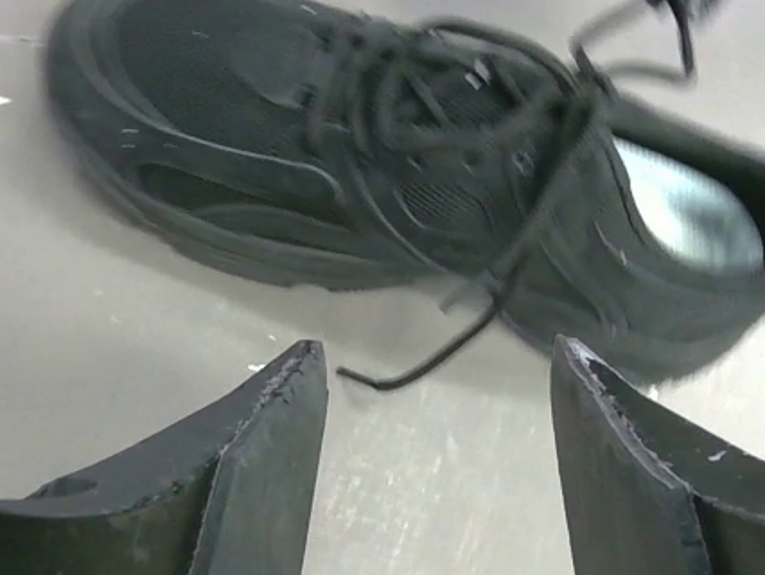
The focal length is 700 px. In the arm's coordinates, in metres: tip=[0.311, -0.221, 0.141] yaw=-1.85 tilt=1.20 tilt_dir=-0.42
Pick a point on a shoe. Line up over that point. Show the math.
Shoe: pixel (300, 141)
Going straight down, the gripper lands at: (331, 413)
Offset right in the picture ≈ -0.025 m
Offset up in the picture ≈ 0.071 m
Picture right, in the arm's axes = (cos(yaw), sin(yaw)) = (cos(-1.85), sin(-1.85)) = (-0.276, -0.961)
Picture up, in the arm's axes = (-sin(yaw), cos(yaw)) = (0.961, -0.276)
Move = offset right × picture right + offset up × picture up = -0.025 × (-0.276, -0.961) + 0.071 × (0.961, -0.276) = (0.075, 0.004) m
Target = tip + move = (0.311, -0.221) + (0.075, 0.004) = (0.386, -0.217) m
Length of the move = √(0.075² + 0.004²) = 0.075 m
Lined up already (within 0.02 m)? 0.075 ≥ 0.02, so no
